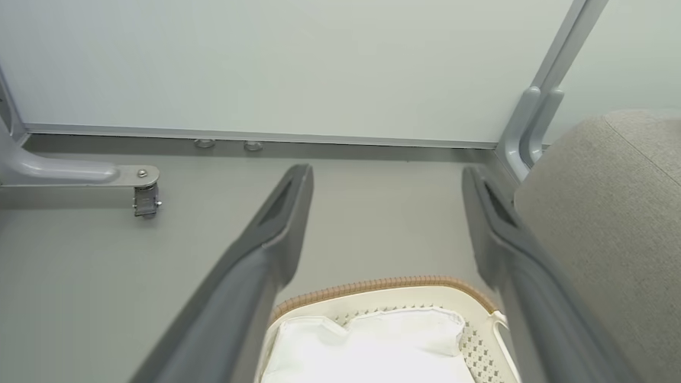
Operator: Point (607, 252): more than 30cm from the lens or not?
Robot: Yes
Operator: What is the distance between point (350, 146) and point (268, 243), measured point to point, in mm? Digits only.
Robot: 804
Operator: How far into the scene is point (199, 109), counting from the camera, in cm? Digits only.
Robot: 67.8
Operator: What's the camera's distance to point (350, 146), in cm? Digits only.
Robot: 87.7
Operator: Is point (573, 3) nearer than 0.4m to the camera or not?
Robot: No
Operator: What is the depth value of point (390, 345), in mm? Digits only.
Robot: 501
